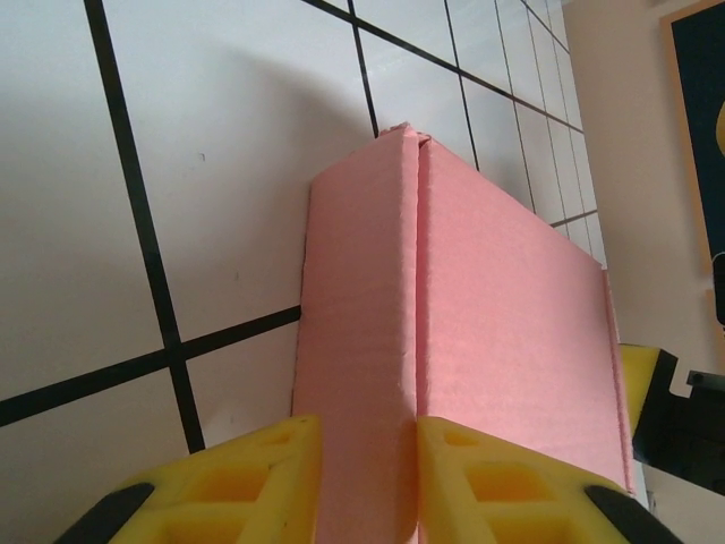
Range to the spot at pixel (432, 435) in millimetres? 80mm, roughly.
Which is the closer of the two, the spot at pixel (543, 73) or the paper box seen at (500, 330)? That's the paper box seen at (500, 330).
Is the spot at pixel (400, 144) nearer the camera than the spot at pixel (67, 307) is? no
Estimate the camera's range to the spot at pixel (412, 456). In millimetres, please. The camera is 89mm from the spot at pixel (412, 456).
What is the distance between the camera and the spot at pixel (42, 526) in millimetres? Looks like 74mm.
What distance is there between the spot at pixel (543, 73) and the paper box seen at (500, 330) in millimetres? They're about 387mm apart.
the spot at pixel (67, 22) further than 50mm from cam yes
